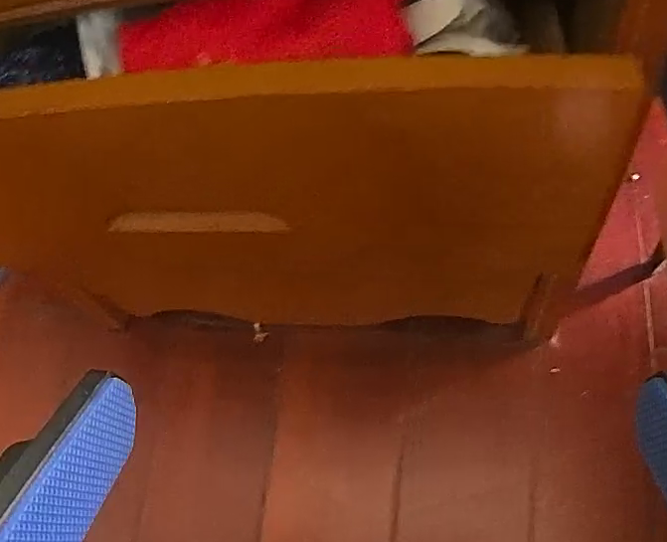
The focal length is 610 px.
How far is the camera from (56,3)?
23.4cm

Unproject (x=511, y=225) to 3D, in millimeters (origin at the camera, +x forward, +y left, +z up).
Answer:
(282, -84, 21)

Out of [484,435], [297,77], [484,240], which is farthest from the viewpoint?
[484,435]

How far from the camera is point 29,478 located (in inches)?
3.16

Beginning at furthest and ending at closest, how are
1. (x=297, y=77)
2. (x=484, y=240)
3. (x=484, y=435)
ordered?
(x=484, y=435)
(x=484, y=240)
(x=297, y=77)

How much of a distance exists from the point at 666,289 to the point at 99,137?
0.546 metres

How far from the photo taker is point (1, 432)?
59.1 cm

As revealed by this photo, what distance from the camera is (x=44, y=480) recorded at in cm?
8.2

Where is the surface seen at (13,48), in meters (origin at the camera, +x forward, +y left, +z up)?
(0.353, 0.220, 0.142)

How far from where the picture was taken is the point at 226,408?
57.3 centimetres

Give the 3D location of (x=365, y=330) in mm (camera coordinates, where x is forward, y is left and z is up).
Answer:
(590, -30, -58)

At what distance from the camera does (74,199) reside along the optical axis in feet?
0.940

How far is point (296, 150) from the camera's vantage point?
234 mm

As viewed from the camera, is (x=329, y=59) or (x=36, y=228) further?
(x=36, y=228)

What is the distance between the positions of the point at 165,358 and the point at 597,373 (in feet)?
1.387

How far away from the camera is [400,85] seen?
0.196 meters

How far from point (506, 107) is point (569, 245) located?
125 millimetres

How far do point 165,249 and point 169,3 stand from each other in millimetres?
140

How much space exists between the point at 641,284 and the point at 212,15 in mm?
508

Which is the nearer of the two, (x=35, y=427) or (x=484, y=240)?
(x=484, y=240)

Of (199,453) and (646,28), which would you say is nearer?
(646,28)

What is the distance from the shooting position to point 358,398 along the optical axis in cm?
56.2

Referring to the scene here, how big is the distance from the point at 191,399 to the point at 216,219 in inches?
13.12
